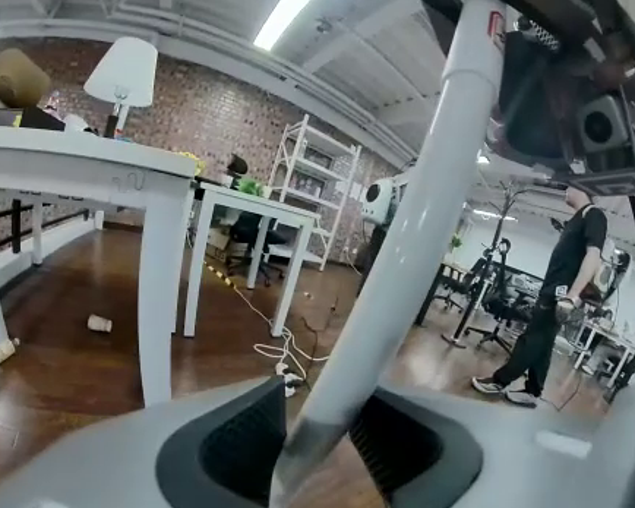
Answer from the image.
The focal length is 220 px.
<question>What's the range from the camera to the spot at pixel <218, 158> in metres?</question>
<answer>Approx. 2.8 meters</answer>
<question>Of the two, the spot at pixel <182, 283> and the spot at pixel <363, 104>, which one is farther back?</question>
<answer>The spot at pixel <363, 104></answer>
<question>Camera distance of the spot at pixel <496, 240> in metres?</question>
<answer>Approx. 1.9 meters</answer>
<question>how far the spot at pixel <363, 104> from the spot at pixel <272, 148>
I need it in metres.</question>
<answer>Approx. 1.9 meters</answer>
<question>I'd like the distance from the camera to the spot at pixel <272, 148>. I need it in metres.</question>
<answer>Approx. 3.2 meters</answer>
